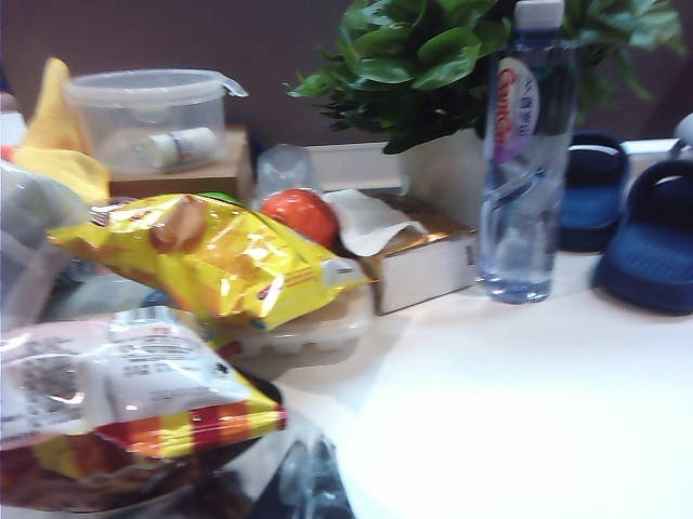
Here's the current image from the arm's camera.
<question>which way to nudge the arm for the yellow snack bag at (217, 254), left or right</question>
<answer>left</answer>
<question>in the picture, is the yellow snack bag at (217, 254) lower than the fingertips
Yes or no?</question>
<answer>no</answer>
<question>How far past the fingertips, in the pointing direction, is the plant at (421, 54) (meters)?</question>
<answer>0.323 m</answer>
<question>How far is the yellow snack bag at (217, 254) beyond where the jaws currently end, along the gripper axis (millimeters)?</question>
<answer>215 mm</answer>
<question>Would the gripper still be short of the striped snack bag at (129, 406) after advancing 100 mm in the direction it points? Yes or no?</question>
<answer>no</answer>
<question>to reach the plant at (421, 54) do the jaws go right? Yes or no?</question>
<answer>yes</answer>
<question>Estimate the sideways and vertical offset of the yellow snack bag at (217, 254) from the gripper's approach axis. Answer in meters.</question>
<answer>0.085 m left / 0.087 m down</answer>
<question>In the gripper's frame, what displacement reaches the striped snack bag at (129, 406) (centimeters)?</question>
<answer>7.9 cm left / 6.7 cm down / 6.9 cm forward</answer>
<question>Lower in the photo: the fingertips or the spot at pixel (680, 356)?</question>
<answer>the fingertips</answer>
